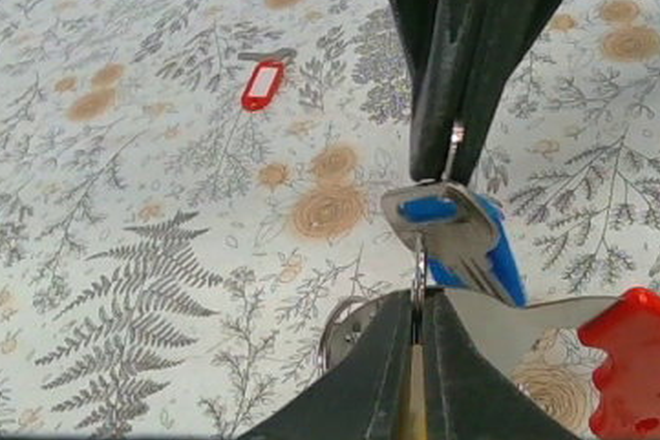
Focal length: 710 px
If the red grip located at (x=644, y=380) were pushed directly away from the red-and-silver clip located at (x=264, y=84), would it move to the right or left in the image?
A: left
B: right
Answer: B
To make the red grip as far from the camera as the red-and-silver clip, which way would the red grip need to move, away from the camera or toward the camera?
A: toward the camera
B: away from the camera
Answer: B
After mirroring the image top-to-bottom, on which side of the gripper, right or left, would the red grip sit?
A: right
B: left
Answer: A
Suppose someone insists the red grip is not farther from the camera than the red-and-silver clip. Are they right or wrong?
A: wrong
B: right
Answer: B
